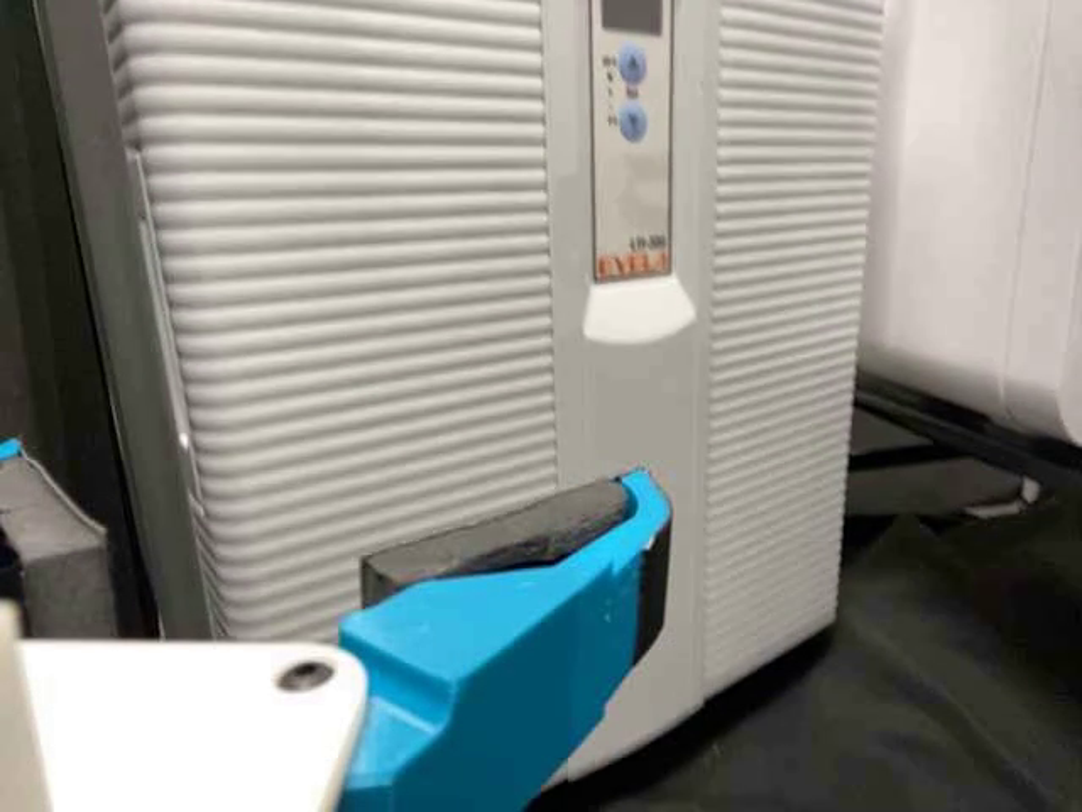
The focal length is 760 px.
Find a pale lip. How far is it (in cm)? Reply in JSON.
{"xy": [641, 312], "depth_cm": 28.0}
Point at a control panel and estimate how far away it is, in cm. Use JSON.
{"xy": [634, 170], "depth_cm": 26.6}
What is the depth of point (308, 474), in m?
0.23
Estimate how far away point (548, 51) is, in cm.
23.8
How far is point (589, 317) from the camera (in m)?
0.27
